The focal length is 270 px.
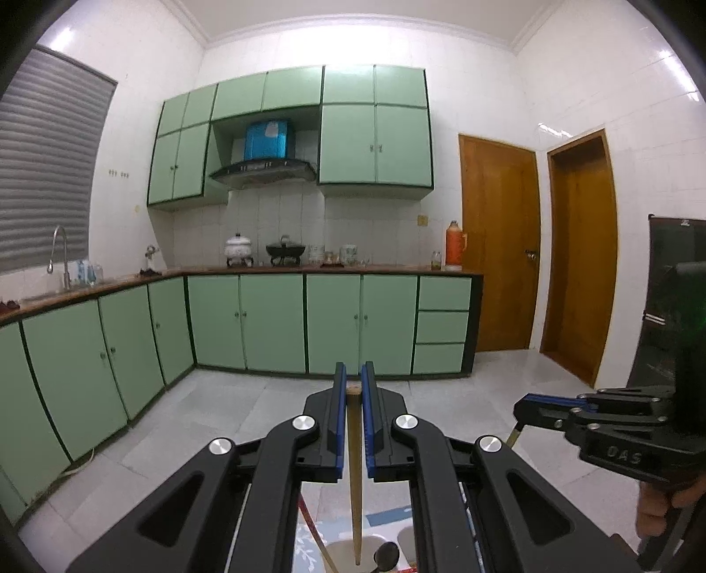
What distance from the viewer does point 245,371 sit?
6.246 ft

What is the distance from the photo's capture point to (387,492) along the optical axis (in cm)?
87.5

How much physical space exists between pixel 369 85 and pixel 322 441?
219.6 centimetres

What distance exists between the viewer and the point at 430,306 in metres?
1.739

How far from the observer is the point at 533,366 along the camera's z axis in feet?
6.361

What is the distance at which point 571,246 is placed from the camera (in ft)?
6.291

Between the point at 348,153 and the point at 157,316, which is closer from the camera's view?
the point at 157,316

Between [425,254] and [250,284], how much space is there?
1418mm

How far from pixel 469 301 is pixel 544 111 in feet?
7.503

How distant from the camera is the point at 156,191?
1717 mm

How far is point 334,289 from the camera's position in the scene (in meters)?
1.737

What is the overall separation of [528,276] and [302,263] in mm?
2103

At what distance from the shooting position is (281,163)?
166.6 cm

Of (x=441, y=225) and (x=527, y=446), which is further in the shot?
(x=441, y=225)

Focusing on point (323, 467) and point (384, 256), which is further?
point (384, 256)

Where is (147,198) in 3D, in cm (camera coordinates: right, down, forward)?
(-179.4, -88.4, 173.0)

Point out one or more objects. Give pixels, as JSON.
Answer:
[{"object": "dark spoon", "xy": [386, 552]}, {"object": "white holder", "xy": [349, 552]}, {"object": "wooden chopstick", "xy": [354, 477]}]

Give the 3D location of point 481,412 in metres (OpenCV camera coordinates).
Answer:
(0.773, 0.684, 1.403)
